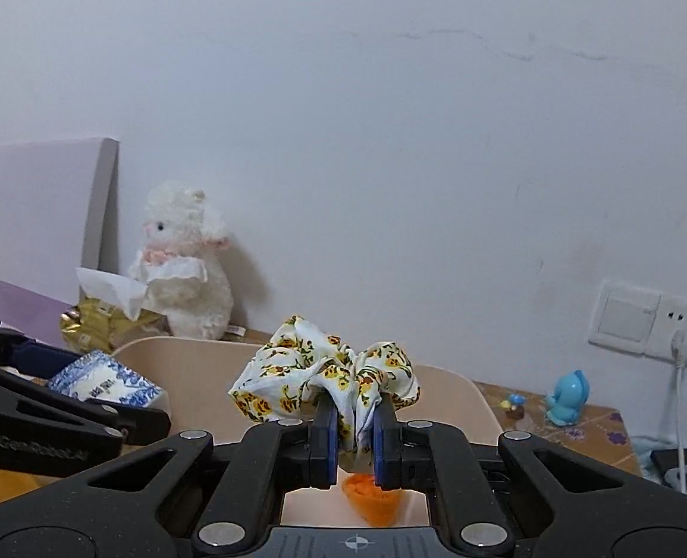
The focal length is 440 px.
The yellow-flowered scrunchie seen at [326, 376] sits 130 mm from the camera.
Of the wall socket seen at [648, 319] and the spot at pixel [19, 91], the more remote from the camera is the spot at pixel [19, 91].
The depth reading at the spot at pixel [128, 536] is 51 mm.
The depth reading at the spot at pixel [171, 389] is 360 mm.
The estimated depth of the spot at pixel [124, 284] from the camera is 489 mm.
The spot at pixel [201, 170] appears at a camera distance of 620 mm.
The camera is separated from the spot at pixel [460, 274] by 544 mm.
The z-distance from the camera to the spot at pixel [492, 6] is 445 mm.
